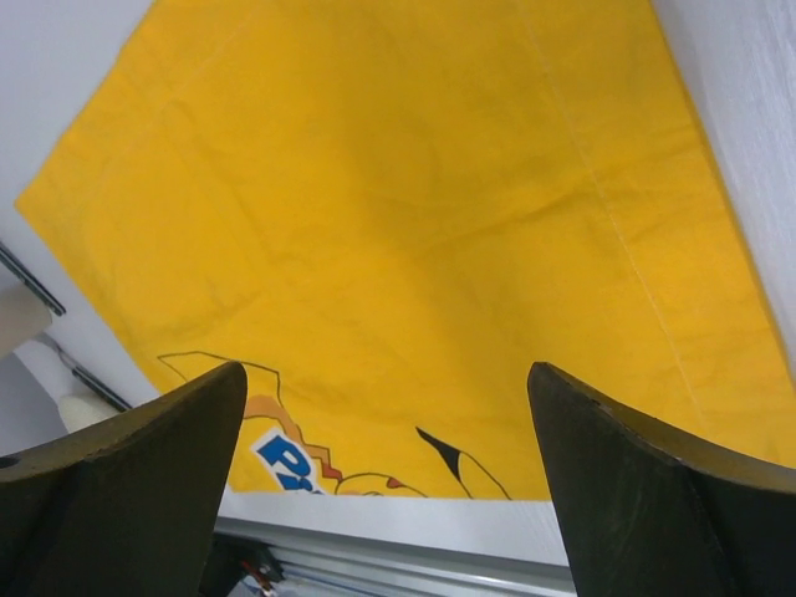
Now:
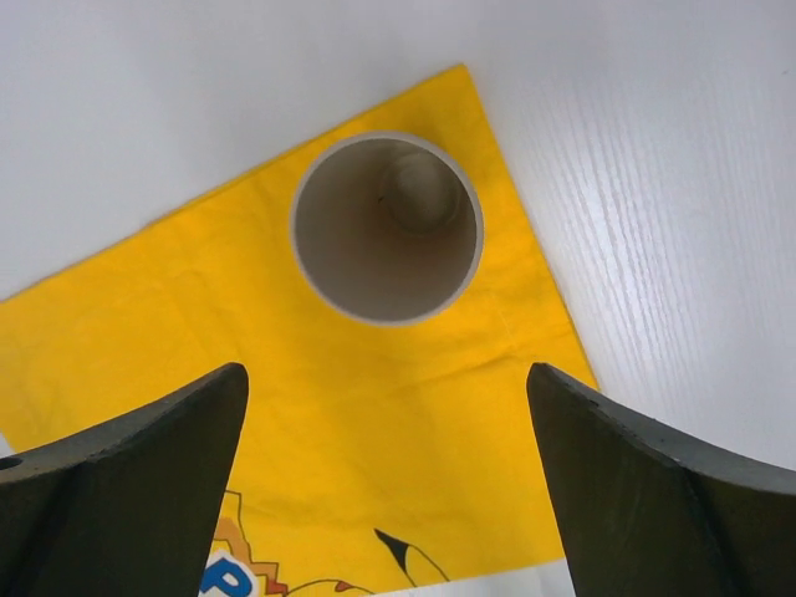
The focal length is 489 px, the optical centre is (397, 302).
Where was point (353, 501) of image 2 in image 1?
[391, 393]
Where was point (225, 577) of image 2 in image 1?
[285, 454]
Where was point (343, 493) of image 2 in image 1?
[379, 381]
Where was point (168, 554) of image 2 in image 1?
on the gripper
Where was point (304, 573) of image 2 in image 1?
[354, 463]
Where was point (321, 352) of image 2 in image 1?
[327, 201]
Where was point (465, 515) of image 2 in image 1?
[527, 425]
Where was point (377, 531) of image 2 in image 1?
[420, 431]
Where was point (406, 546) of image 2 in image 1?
[457, 452]
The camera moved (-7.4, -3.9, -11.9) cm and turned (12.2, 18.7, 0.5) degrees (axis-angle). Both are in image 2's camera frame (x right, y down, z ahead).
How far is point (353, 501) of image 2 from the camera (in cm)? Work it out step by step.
Match in image 1: (391, 393)
Lens distortion: small
Without the rotation = (391, 393) rotated by (-12.2, -18.7, -0.5) degrees = (219, 518)
Parallax in x = 219 - 353 = -134 px
Pixels from centre = 219 - 397 = -178 px
Depth = (focal length * move right - pixels from centre * move ahead) / parallax = (489 * (-7.4) - (-178) * (-11.9)) / (-134) = (-3618.6 - 2118.2) / (-134) = -5736.8 / (-134) = 42.8 cm
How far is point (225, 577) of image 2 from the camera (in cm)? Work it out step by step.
Match in image 1: (285, 454)
Lens distortion: small
Without the rotation = (285, 454) rotated by (-12.2, -18.7, -0.5) degrees = (74, 617)
Parallax in x = 74 - 225 = -151 px
Pixels from centre = 74 - 397 = -323 px
Depth = (focal length * move right - pixels from centre * move ahead) / parallax = (489 * (-7.4) - (-323) * (-11.9)) / (-151) = (-3618.6 - 3843.7) / (-151) = -7462.3 / (-151) = 49.4 cm
